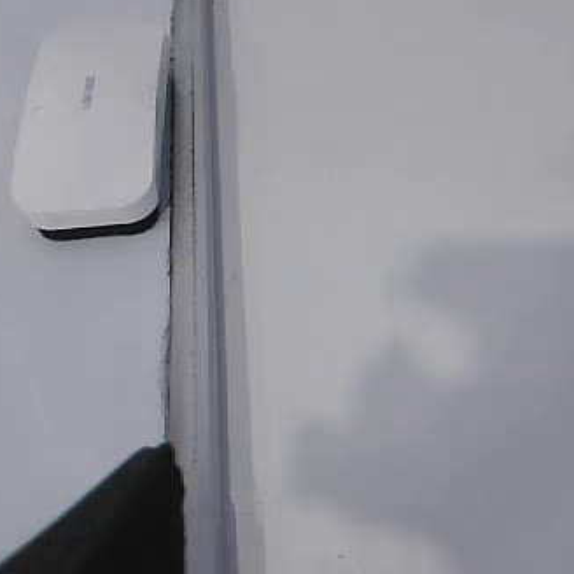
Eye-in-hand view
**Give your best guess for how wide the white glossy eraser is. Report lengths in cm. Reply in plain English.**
Somewhere near 6.4 cm.

